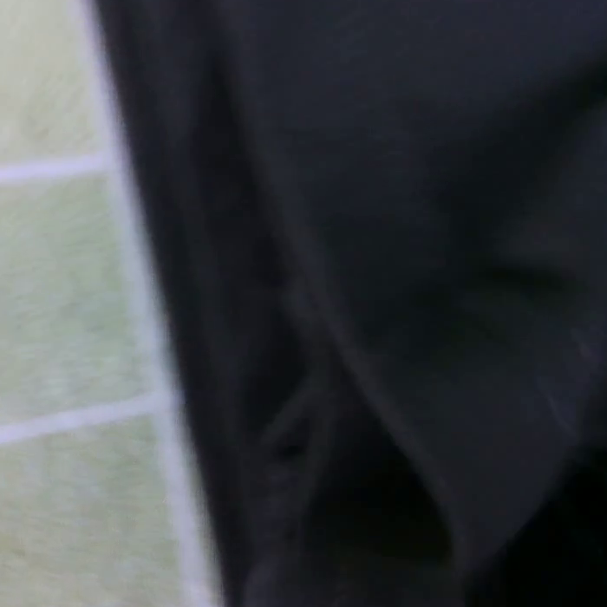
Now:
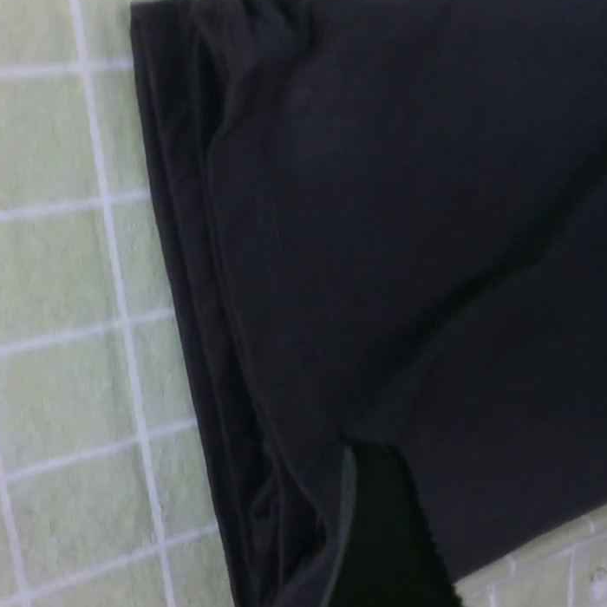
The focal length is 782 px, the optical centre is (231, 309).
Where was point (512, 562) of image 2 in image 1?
out of view
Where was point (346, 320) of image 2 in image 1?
out of view
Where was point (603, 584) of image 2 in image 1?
out of view
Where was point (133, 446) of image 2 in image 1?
out of view
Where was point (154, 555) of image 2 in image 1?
out of view
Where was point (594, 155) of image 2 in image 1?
out of view
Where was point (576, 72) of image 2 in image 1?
out of view
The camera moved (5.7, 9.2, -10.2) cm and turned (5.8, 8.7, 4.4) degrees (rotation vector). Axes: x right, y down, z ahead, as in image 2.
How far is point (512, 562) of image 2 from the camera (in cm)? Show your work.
Match in image 1: out of view, so can't triangulate
Depth ≈ 35.5 cm
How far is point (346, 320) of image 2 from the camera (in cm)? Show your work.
Match in image 1: out of view, so can't triangulate
Depth ≈ 29.0 cm
